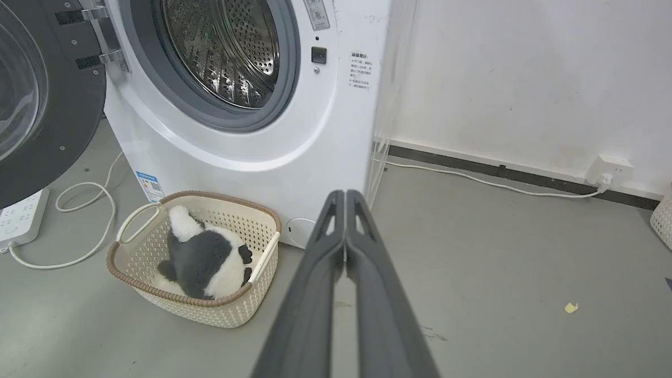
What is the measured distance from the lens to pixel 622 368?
51.6cm

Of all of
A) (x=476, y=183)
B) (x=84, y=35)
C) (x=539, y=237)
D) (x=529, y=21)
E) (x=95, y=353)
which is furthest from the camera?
(x=476, y=183)

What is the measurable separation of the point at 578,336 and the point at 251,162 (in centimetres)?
77.7

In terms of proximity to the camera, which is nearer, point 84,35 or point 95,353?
point 84,35

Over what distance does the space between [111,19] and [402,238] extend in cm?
78.0

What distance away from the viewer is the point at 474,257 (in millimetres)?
718

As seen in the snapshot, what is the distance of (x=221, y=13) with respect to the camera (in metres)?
0.474

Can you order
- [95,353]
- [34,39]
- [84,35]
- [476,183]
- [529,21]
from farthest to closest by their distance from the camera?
[476,183] → [529,21] → [95,353] → [84,35] → [34,39]

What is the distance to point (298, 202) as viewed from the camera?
0.575m

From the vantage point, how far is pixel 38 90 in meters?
0.410

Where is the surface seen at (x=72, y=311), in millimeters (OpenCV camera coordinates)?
(-558, 260, 574)

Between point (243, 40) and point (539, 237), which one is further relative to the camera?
point (539, 237)

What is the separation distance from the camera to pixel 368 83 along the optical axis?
0.381 meters

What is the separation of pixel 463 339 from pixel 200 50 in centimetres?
78.0

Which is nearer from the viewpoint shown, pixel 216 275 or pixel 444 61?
pixel 216 275

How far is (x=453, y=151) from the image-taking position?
0.958 meters

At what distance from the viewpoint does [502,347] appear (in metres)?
0.554

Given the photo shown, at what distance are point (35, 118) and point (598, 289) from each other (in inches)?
46.23

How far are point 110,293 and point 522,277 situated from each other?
37.64 inches

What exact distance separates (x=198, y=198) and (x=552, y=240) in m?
0.938

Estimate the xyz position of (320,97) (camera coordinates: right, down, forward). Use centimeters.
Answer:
(-2.4, -14.5, 43.7)

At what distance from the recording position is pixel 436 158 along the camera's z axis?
994 millimetres

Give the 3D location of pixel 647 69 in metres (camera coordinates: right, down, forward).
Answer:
(0.798, -0.305, 0.651)
